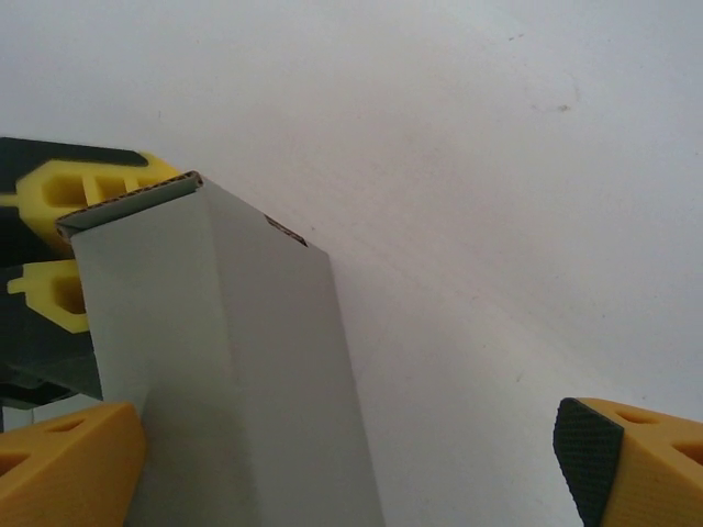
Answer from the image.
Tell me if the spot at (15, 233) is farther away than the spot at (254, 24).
no
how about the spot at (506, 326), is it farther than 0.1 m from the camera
yes
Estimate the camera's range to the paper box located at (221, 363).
0.09 m
